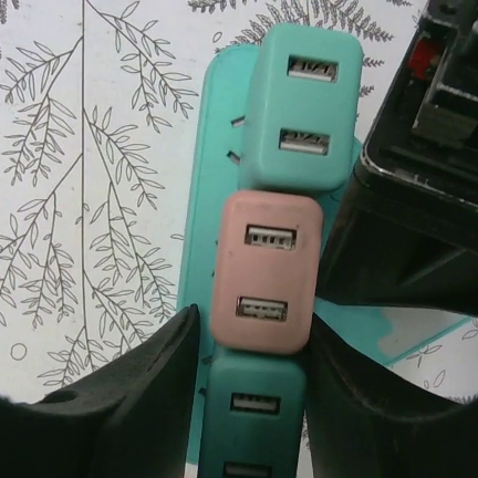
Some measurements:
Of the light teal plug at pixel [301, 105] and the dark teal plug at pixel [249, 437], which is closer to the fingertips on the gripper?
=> the dark teal plug
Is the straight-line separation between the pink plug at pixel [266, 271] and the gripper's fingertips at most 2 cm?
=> no
